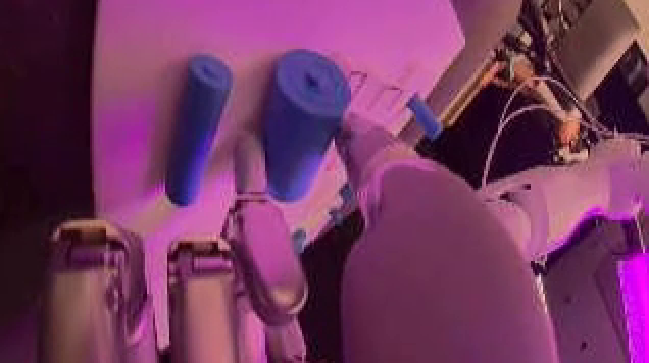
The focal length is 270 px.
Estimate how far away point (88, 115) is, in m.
0.065
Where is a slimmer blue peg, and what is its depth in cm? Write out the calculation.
Location: (194, 125)
Opposite edges: (180, 207), (213, 58)
Apparent span = sqrt((213 - 180)^2 + (207 - 58)^2) = 153 px
Real span: about 4.9 cm
Distance from the camera = focal length * real span / apparent span = 270 * 4.9 / 153 = 8.6 cm
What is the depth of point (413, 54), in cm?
20.7
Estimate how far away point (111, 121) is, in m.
0.071
